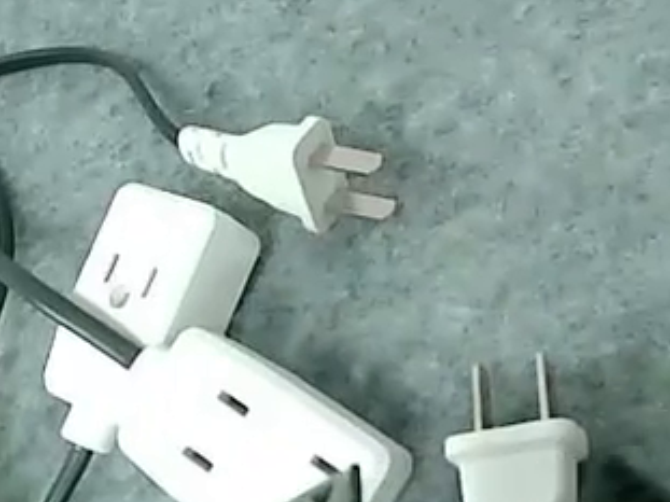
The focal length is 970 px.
1. Range to the spot at column 26, row 412?
0.229 meters
2. does the camera sit more than 0.5 meters from the spot at column 294, row 309
no
3. Estimate the distance that separates the spot at column 26, row 412 and the spot at column 29, row 227.
0.048 meters
4. Is the distance from the camera to the spot at column 29, row 227 smaller than the distance from the camera to the spot at column 335, row 210?
no
5. which one is more distant the spot at column 192, row 20 or the spot at column 567, row 14
the spot at column 192, row 20
